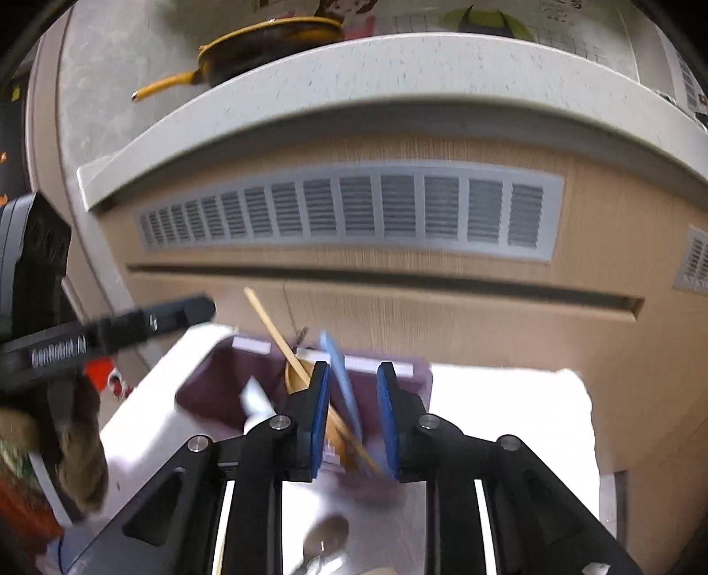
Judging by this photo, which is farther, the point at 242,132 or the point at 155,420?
the point at 155,420

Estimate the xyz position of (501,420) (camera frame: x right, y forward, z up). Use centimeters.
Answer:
(15.6, 23.4, -12.5)

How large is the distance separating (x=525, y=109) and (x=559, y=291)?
7.17 inches

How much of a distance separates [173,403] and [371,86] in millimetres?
414

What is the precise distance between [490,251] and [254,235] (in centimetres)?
24.9

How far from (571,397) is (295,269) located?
36.7 cm

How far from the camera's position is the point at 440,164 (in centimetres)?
19.4

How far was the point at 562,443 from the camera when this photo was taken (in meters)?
0.188

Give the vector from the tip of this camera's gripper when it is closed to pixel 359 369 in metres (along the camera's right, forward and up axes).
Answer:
(0.004, 0.062, -0.013)

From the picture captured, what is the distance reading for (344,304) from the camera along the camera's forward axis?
0.311m

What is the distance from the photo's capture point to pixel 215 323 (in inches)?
16.79

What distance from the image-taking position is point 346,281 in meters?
0.304

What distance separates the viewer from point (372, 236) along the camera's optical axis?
0.250m

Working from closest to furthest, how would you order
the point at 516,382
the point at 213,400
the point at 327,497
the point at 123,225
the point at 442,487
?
the point at 442,487
the point at 327,497
the point at 213,400
the point at 516,382
the point at 123,225

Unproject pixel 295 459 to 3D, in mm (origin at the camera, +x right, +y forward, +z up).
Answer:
(-17, 70, -47)

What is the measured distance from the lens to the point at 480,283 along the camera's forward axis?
25.3cm

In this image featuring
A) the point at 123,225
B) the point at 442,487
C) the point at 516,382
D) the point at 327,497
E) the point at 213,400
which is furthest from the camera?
the point at 123,225

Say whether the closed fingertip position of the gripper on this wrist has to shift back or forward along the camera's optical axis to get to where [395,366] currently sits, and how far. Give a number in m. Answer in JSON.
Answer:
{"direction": "forward", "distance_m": 0.060}

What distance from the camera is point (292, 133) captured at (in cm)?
21.3

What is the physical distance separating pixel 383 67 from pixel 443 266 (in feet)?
0.594

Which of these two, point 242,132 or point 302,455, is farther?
point 242,132

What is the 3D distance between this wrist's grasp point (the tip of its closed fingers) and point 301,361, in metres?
0.079

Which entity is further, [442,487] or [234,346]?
[234,346]

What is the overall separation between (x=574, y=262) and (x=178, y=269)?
547mm

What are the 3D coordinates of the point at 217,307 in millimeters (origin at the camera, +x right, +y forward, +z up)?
(-216, 400, -11)

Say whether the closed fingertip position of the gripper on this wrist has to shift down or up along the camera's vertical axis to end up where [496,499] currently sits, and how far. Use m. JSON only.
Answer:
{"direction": "down", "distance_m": 0.019}

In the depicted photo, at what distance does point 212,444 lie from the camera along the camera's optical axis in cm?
6.9
